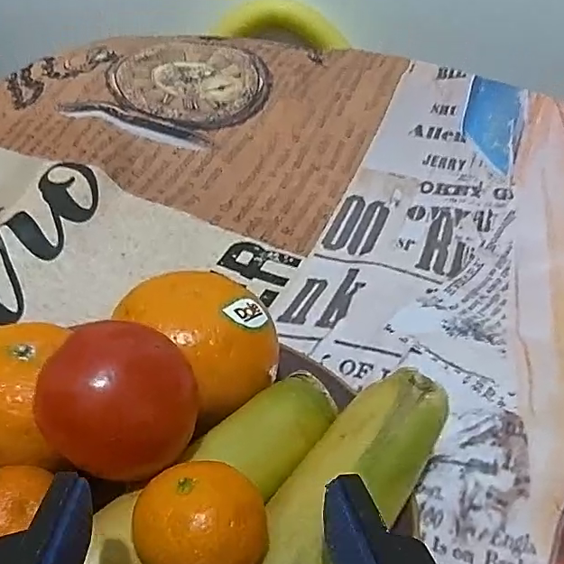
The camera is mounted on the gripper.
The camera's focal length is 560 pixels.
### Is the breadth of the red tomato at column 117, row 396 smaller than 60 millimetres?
yes

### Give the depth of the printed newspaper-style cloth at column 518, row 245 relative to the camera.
282 millimetres

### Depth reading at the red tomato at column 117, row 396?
148 millimetres

